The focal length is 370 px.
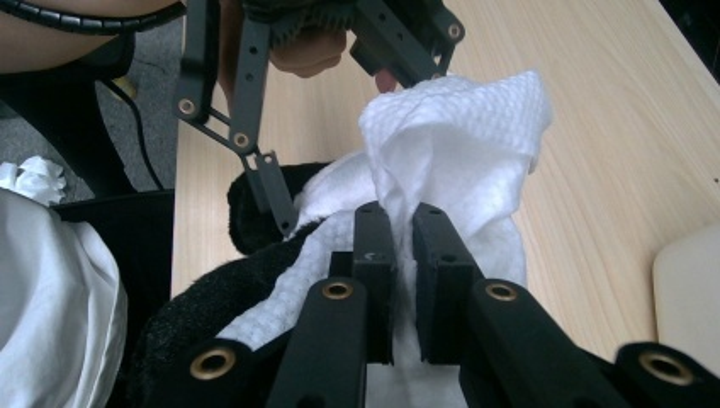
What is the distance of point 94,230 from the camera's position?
1.301ft

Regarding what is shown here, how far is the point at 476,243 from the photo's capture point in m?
0.114

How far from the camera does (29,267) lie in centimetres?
32.3

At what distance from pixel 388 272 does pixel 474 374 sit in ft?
0.080

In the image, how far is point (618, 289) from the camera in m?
0.316

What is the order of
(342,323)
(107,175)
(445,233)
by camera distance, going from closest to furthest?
(342,323) < (445,233) < (107,175)

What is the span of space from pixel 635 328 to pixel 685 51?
0.364 meters

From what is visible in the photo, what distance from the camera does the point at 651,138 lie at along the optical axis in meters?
0.388

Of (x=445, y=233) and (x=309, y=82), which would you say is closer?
(x=445, y=233)

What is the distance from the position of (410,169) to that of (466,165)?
1.8 centimetres

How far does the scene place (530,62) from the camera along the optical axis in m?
0.424

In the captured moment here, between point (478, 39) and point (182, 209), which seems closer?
point (182, 209)

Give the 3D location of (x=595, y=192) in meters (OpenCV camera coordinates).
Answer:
(0.228, -0.011, 0.355)

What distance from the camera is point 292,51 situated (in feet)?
0.589

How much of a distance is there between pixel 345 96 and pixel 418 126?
30.8 centimetres

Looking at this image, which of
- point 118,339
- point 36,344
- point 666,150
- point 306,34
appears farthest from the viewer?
point 666,150

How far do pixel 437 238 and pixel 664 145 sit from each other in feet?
1.420

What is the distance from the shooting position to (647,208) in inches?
13.84

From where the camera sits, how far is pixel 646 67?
1.416 feet

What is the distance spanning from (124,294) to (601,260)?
455mm

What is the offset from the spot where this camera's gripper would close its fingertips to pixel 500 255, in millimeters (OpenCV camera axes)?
(34, 9, 1)

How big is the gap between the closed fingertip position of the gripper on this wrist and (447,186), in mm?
22

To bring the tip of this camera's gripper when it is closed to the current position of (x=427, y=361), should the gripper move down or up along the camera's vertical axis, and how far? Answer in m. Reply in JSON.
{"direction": "down", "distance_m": 0.026}

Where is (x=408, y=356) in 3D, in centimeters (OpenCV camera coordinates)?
(1.1, 3.6, 8.7)

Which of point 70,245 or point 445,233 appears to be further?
point 70,245

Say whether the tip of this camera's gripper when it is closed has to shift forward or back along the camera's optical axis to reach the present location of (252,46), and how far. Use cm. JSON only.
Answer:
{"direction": "forward", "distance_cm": 2.8}

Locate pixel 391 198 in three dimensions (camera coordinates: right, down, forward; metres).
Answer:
(0.009, -0.002, 0.106)
